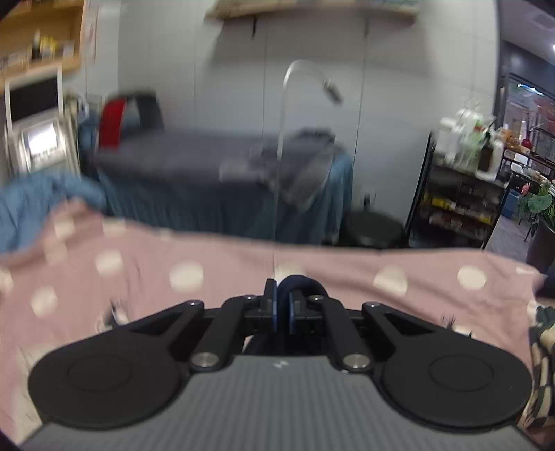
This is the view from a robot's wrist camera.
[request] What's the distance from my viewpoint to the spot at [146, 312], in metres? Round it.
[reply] It's 0.39 m away.
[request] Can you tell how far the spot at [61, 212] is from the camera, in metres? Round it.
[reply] The depth is 0.56 m.
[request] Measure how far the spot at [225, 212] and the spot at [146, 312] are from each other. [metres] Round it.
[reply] Roughly 0.60 m in a straight line.
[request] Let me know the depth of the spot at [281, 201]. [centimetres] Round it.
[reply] About 86 cm from the camera.
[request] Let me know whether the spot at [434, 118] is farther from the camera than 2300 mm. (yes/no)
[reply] No.
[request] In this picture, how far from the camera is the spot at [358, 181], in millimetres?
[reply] 1408 mm or so.
